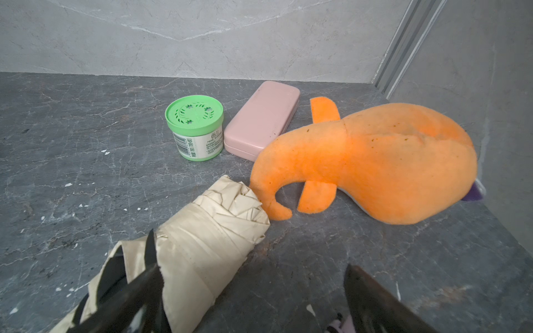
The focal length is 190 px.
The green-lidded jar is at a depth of 217 mm.
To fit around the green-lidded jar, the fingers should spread 57 mm.
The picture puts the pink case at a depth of 246 mm.
